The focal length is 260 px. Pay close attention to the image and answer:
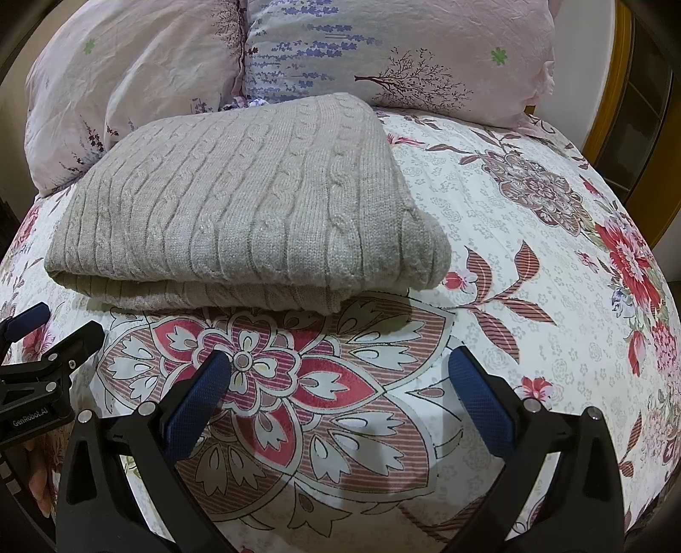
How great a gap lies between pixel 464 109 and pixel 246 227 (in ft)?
0.782

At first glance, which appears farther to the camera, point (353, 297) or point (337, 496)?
point (353, 297)

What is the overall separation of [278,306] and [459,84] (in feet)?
0.776

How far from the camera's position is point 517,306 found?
100mm

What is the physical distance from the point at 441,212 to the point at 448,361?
0.078 metres

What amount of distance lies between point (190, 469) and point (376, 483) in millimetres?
66

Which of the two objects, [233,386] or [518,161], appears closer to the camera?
[233,386]

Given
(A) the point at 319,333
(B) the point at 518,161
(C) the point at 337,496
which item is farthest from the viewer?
(B) the point at 518,161

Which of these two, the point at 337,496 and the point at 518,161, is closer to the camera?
the point at 337,496

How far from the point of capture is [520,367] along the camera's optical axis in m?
0.085

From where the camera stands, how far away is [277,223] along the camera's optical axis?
72 millimetres

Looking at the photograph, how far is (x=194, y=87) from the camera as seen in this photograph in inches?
5.95

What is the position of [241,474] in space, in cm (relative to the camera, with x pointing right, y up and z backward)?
(-3.6, -6.5, -6.7)

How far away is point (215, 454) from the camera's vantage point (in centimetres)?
7.0

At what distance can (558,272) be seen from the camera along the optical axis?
11.0cm

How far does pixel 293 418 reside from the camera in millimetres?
79

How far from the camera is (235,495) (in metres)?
0.062

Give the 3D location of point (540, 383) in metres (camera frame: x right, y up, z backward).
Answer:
(0.080, -0.041, -0.080)

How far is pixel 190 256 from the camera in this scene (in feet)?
0.239

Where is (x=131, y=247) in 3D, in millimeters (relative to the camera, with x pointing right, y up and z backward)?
(-81, 14, -74)

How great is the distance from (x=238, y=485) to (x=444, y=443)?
73mm

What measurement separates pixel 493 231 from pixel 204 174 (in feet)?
0.465

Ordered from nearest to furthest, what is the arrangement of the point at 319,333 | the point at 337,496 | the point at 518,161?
1. the point at 337,496
2. the point at 319,333
3. the point at 518,161
